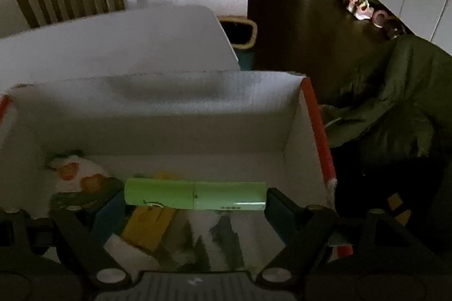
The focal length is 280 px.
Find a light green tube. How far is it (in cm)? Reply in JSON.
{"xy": [195, 195], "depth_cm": 13.0}
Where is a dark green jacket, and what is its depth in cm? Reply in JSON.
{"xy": [397, 93], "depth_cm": 43.0}
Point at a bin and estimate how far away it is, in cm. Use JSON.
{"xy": [240, 33], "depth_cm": 123.1}
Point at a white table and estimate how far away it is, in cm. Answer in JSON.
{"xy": [84, 52], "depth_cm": 43.1}
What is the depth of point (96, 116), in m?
0.252
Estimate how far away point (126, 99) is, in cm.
23.8
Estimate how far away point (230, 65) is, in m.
0.385
